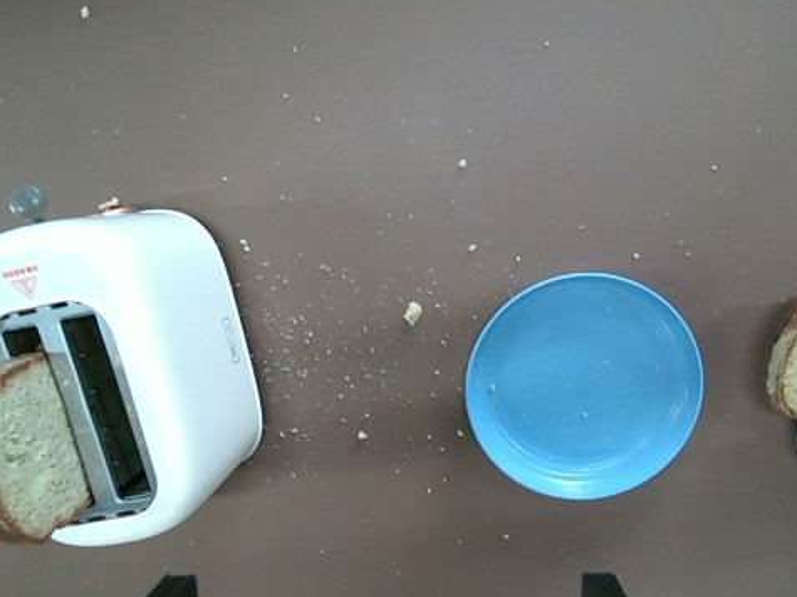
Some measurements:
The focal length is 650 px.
### To push the toaster at [119, 290] off the nearer of the photo's left and right edges, which side of it do I poke, left or right?
Right.

### From the camera's perspective, should a hand pushing the slice at [12, 450] sideways toward the gripper start on its left or right side?
Left.

### To drag a selection box from the center of the slice at [12, 450] to the center of the toaster at [119, 290] in top-origin pixel coordinates, would the y displacement be negative or positive?
Negative.

